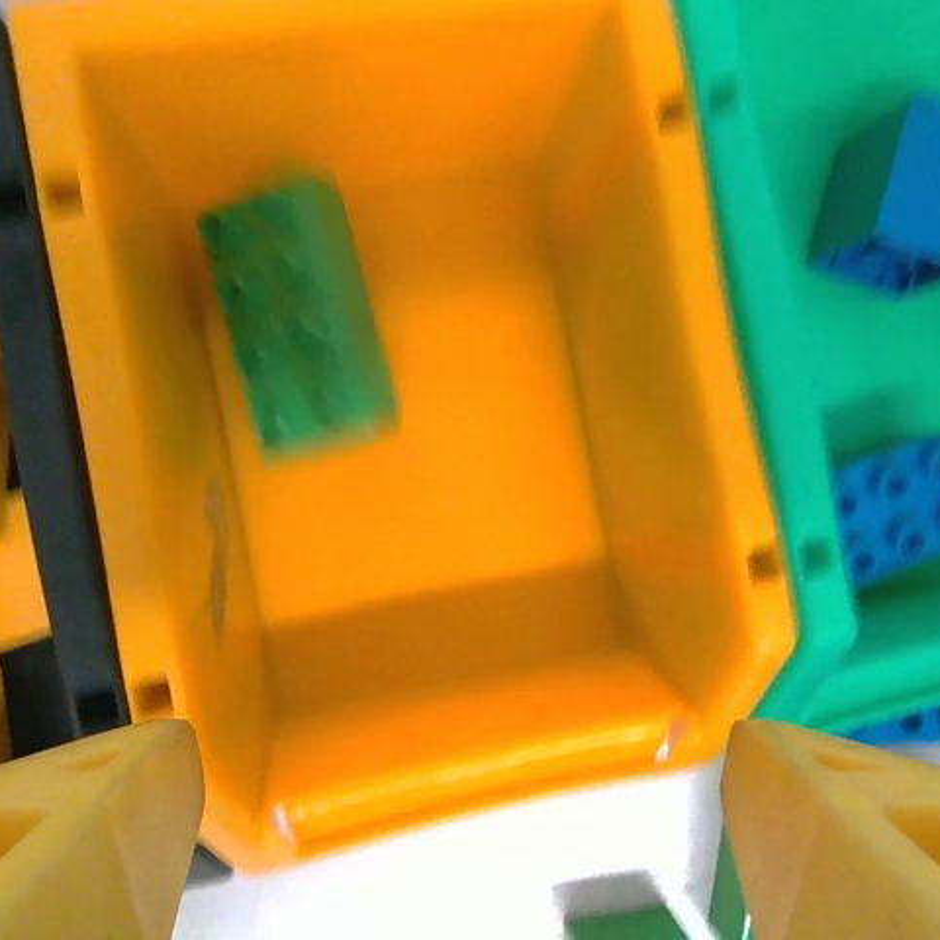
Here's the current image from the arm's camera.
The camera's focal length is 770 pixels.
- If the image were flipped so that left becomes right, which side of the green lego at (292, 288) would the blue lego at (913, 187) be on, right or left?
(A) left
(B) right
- (A) left
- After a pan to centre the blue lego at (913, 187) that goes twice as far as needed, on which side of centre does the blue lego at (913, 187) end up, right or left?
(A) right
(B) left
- (B) left
